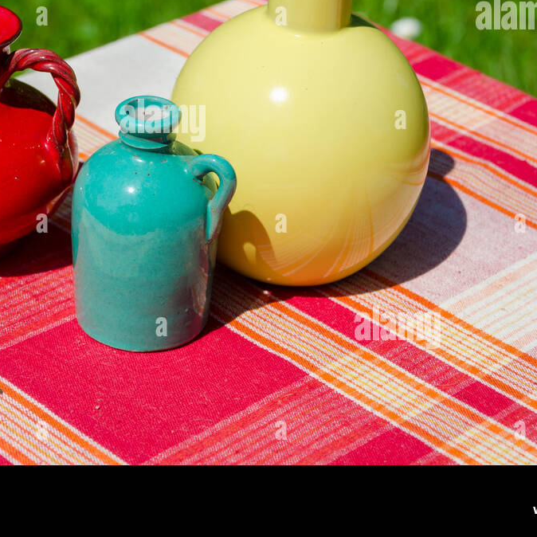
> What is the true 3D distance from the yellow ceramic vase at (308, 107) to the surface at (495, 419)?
7.2 inches
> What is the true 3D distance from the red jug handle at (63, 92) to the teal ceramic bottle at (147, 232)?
3.9 inches
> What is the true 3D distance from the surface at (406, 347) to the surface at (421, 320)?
1.0 inches
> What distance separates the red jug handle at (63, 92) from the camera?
35.7 inches
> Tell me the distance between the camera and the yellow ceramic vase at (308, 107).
34.4 inches
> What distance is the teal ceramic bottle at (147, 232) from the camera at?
33.6 inches
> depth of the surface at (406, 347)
35.5 inches
